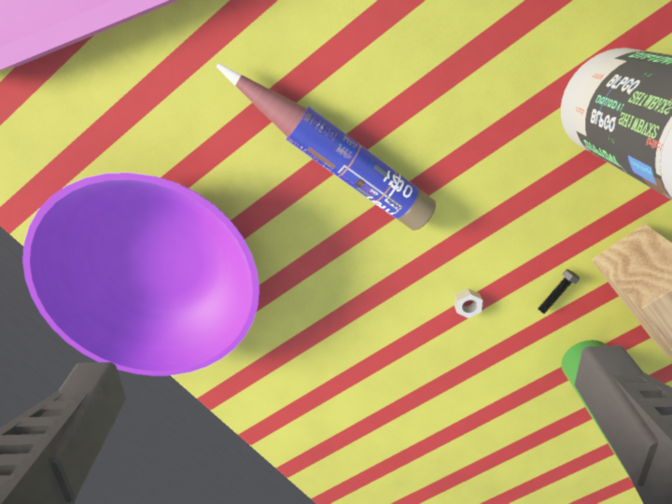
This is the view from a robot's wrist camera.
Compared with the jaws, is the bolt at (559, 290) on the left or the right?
right
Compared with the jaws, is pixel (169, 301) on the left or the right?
left
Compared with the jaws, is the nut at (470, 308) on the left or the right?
right
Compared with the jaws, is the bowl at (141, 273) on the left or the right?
left
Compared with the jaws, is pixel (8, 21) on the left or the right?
left
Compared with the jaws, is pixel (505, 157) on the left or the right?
right
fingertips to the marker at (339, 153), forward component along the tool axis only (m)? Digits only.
0.121
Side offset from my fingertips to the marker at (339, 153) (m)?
left by 0.001
